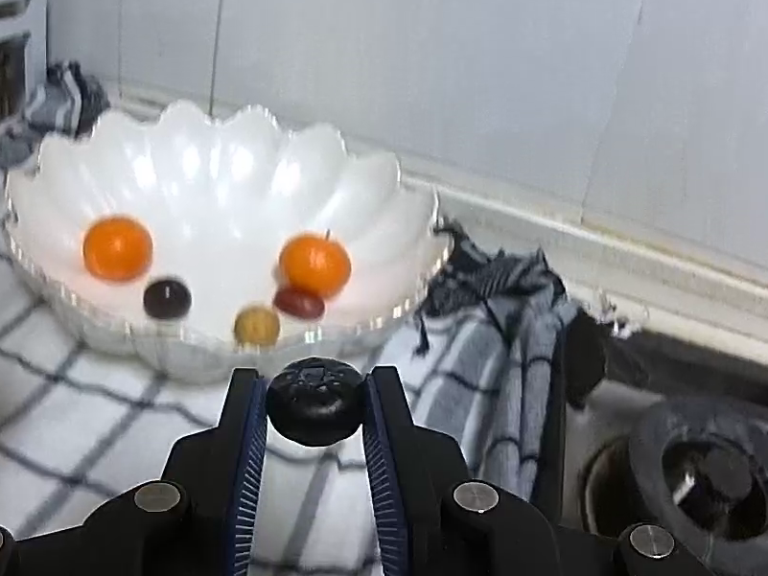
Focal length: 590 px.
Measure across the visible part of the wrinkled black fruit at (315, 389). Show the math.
Real size ~ 2.0 cm
Edges: (315, 357), (315, 447)
Size in the image = 447 - 357 = 90 px
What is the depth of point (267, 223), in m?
0.462
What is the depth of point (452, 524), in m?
0.074
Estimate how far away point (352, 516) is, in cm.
25.5
